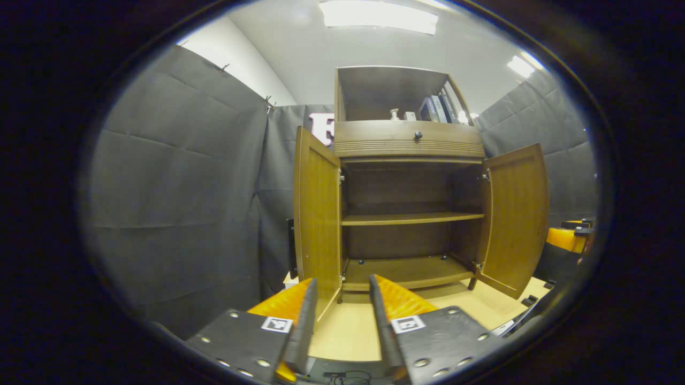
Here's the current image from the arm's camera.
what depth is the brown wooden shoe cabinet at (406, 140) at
Close to 543 millimeters.

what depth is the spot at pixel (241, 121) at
Close to 925 millimeters.

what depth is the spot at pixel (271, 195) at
Close to 1104 millimeters.

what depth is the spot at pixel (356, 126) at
Close to 578 millimeters.

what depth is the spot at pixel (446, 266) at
Close to 653 millimeters.

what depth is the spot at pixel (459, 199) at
Close to 708 millimeters.

